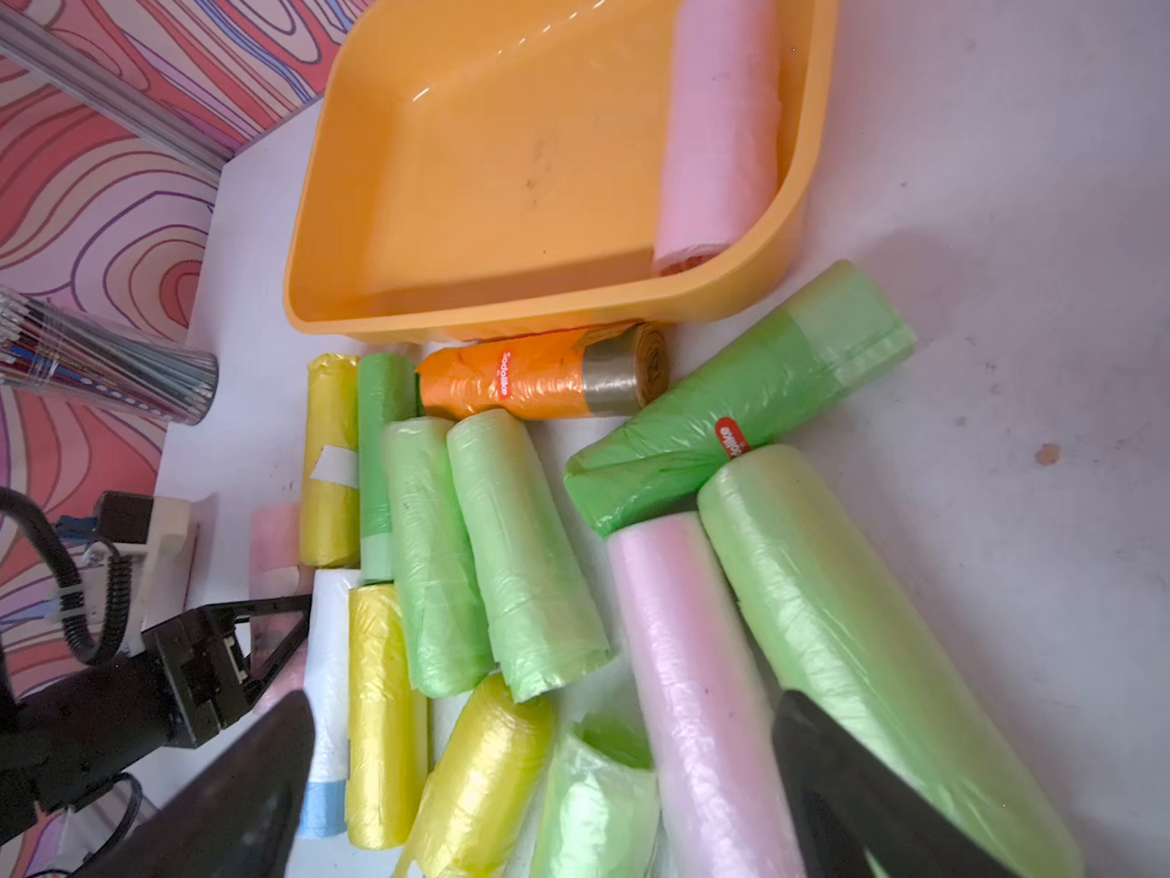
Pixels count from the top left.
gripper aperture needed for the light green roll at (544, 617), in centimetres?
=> 4.9cm
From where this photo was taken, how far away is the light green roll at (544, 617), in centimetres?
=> 23.2cm
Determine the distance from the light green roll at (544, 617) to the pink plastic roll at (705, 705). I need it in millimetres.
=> 78mm
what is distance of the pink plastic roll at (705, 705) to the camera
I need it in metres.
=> 0.186m
